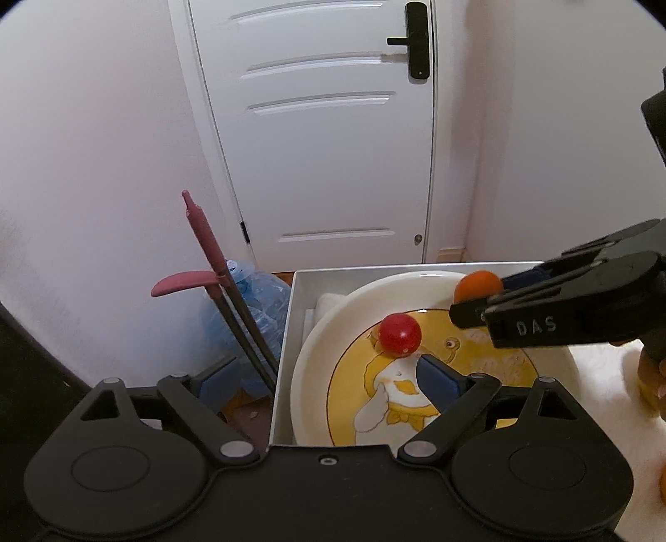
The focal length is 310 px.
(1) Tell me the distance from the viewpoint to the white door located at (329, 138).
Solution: 38.7 inches
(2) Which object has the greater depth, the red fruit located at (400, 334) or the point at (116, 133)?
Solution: the point at (116, 133)
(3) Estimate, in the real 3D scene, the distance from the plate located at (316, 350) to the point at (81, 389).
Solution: 11.1 inches
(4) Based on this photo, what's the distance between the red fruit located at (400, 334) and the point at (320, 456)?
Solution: 6.2 inches
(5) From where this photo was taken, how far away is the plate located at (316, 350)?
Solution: 7.7 inches
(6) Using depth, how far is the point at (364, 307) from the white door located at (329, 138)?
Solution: 36.5 inches
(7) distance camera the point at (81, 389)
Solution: 10.2 inches
